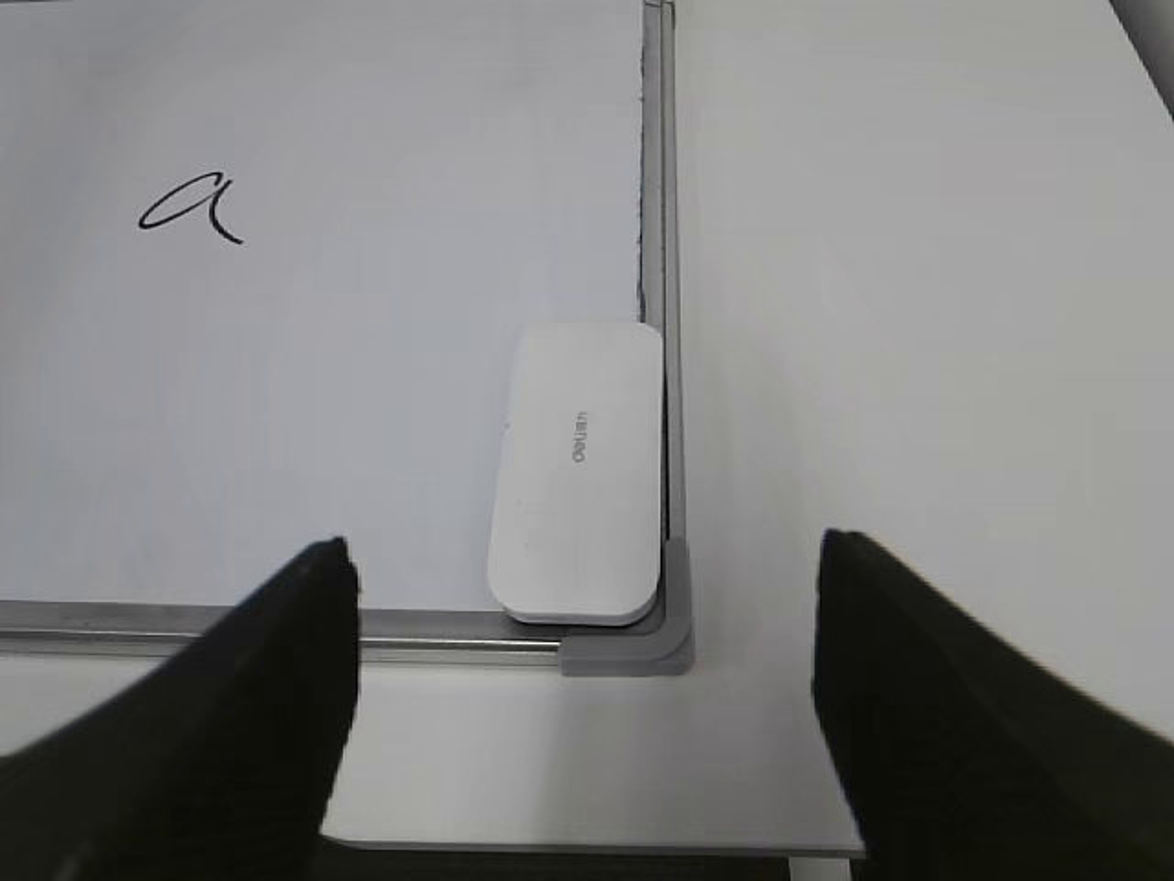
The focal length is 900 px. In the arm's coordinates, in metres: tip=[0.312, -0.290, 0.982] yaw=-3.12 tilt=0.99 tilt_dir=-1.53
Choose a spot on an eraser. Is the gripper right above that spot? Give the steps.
Eraser: at (578, 468)
Spot straight below the gripper: (590, 823)
Error right in the picture: about -0.003 m
Error up in the picture: about 0.114 m
Picture right, in the arm's axes = (cos(yaw), sin(yaw)) = (cos(-3.12), sin(-3.12)) = (-1.000, -0.022)
Picture up, in the arm's axes = (-sin(yaw), cos(yaw)) = (0.022, -1.000)
Move = error right * picture right + error up * picture up = -0.003 * (-1.000, -0.022) + 0.114 * (0.022, -1.000) = (0.006, -0.114) m
Target = tip + move = (0.312, -0.290) + (0.006, -0.114) = (0.318, -0.404) m
Length of the move = sqrt(0.006^2 + (-0.114)^2) = 0.114 m
Lined up (within 0.02 m)? 0.114 >= 0.02, so no
